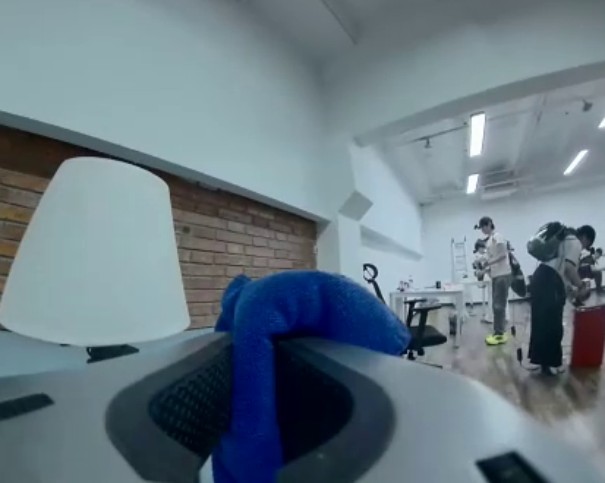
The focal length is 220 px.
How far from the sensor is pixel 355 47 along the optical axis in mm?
1776

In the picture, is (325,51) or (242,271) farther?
(325,51)

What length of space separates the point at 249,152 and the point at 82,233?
3.510 ft

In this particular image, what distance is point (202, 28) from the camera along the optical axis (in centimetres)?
86.7

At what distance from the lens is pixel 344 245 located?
1751 mm

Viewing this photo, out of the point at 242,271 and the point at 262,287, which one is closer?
the point at 262,287

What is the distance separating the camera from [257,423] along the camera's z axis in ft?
0.283

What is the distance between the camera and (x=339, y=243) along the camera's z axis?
169.0 cm

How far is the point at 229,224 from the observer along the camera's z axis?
1099mm

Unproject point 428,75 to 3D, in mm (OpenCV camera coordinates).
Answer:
(1046, -1252, 1414)

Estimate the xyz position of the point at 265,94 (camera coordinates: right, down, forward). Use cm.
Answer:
(-20.5, -95.8, 125.6)

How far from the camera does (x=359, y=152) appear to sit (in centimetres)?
185.8

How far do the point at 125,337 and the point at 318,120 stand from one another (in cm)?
203.0

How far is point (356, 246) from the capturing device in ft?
6.298

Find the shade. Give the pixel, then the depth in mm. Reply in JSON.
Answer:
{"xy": [94, 256], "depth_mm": 134}

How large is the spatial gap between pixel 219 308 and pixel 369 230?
6.302ft

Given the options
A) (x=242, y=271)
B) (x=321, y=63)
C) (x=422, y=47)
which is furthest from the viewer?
(x=321, y=63)

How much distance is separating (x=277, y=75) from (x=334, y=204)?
1076mm
